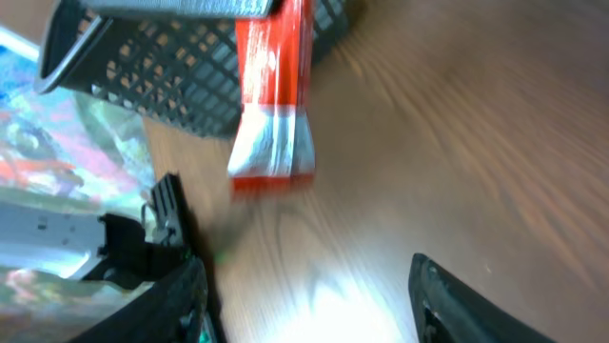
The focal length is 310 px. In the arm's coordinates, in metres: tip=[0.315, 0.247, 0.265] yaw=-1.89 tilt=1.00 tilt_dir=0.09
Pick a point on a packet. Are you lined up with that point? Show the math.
Packet: pixel (271, 162)
Going straight down, the gripper lands at: (448, 308)
Offset right in the picture ~ -0.008 m
Offset up in the picture ~ 0.040 m
Picture right, in the arm's axes = (cos(yaw), sin(yaw)) = (cos(-1.89), sin(-1.89)) = (-0.314, -0.949)
Picture up, in the arm's axes = (-sin(yaw), cos(yaw)) = (0.949, -0.314)
Move = offset right * picture right + offset up * picture up = -0.008 * (-0.314, -0.949) + 0.040 * (0.949, -0.314) = (0.040, -0.005) m
Goal = tip + move = (0.315, 0.247) + (0.040, -0.005) = (0.355, 0.242) m
Length of the move = sqrt(0.040**2 + (-0.005)**2) = 0.040 m
Lined up (within 0.02 m)? 0.040 >= 0.02, so no
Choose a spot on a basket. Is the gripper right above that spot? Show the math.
Basket: pixel (155, 66)
Going straight down, the gripper lands at: (448, 308)
Offset right in the picture ~ -0.273 m
Offset up in the picture ~ 0.287 m
Picture right, in the arm's axes = (cos(yaw), sin(yaw)) = (cos(-1.89), sin(-1.89)) = (-0.314, -0.949)
Picture up, in the arm's axes = (-sin(yaw), cos(yaw)) = (0.949, -0.314)
Move = offset right * picture right + offset up * picture up = -0.273 * (-0.314, -0.949) + 0.287 * (0.949, -0.314) = (0.358, 0.169) m
Goal = tip + move = (0.315, 0.247) + (0.358, 0.169) = (0.673, 0.416) m
Length of the move = sqrt(0.358**2 + 0.169**2) = 0.396 m
Lined up (within 0.02 m)? 0.396 >= 0.02, so no
